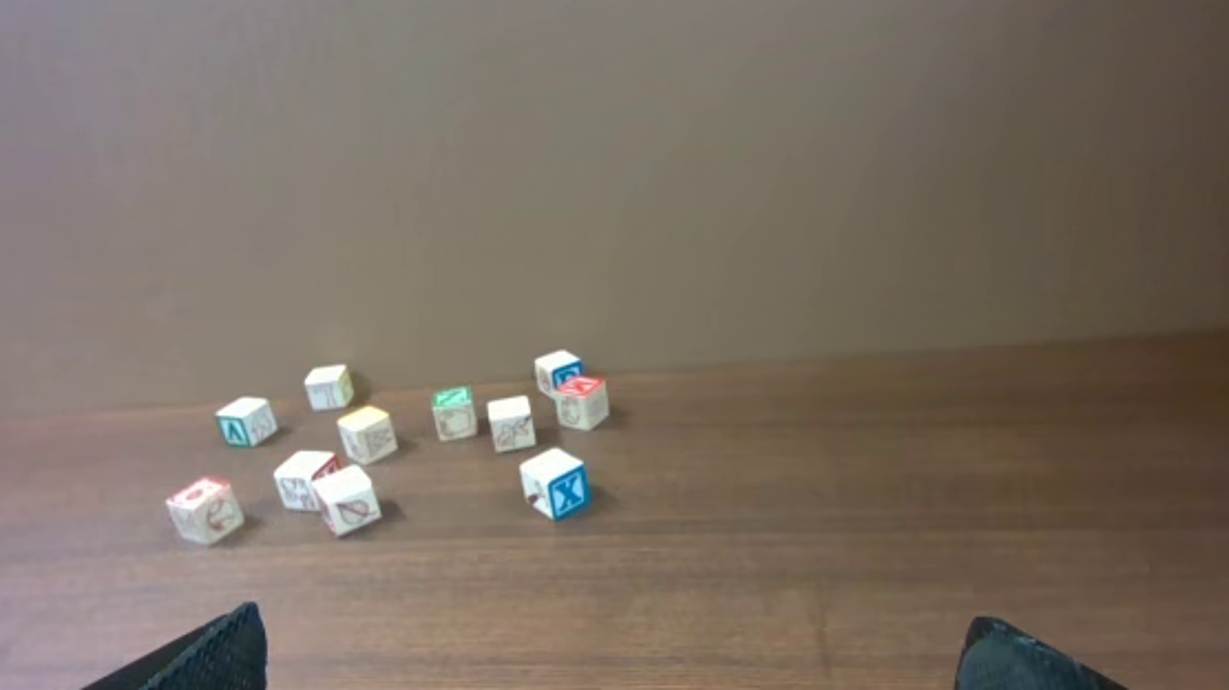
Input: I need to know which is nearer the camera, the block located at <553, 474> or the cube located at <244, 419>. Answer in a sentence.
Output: The block is closest.
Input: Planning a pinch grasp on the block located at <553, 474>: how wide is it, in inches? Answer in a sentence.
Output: I'd say 1.6 inches.
